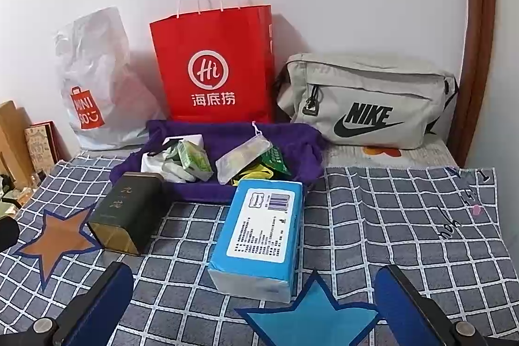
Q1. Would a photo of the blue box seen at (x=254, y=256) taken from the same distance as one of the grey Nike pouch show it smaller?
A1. yes

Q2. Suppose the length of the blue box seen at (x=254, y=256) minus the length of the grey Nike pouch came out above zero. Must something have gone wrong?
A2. yes

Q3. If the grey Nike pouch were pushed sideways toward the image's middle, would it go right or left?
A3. left

